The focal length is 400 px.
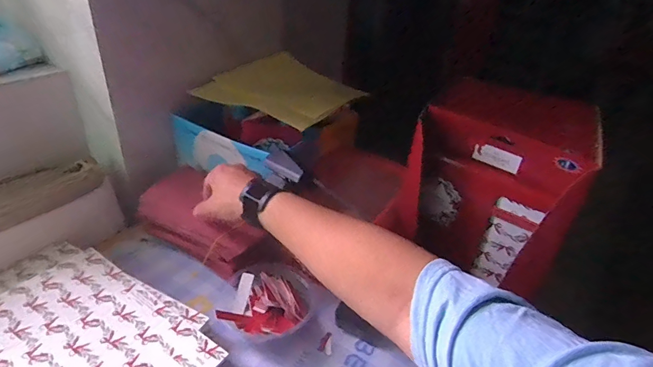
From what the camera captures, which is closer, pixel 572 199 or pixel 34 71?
pixel 572 199

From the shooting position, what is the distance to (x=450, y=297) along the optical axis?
304mm

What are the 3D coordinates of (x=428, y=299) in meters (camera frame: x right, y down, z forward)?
(0.081, 0.092, 0.313)

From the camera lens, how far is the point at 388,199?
2.047 ft

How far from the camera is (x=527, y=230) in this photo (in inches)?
18.99

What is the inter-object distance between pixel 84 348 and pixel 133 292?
77 mm

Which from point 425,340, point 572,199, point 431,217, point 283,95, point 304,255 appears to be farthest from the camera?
point 283,95

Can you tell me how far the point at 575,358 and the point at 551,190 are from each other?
0.257m

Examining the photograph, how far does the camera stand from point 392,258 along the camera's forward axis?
35.1 cm

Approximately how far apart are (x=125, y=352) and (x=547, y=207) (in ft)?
1.602

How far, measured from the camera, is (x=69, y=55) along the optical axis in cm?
56.0

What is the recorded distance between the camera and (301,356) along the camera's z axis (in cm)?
46.5

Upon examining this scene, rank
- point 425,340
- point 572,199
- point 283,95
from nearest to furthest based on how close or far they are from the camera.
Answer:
point 425,340 < point 572,199 < point 283,95

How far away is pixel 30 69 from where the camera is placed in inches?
22.06

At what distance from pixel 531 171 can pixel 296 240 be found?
0.286 m

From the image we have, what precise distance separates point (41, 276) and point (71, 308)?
2.89 inches

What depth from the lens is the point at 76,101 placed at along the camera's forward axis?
600mm

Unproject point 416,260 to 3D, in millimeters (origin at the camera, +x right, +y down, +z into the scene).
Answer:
(79, 68, 349)

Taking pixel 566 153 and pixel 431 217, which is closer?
pixel 566 153

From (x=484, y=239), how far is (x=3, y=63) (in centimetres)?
68.3

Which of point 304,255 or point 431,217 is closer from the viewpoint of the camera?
point 304,255

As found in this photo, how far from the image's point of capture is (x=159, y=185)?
585mm

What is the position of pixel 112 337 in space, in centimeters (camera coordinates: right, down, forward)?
(-22.7, 16.3, 42.1)
